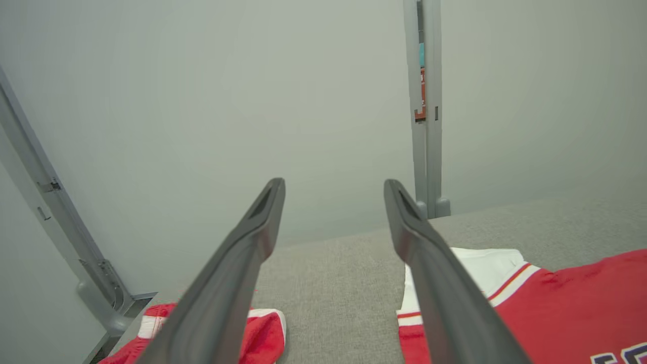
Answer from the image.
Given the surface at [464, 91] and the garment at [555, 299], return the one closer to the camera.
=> garment at [555, 299]
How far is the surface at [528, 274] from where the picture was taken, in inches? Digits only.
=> 10.0
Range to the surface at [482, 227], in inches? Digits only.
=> 14.3
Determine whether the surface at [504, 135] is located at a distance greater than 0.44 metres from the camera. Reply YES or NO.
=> YES
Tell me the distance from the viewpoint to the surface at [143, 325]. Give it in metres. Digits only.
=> 0.247
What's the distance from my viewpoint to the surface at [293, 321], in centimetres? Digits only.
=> 27.2
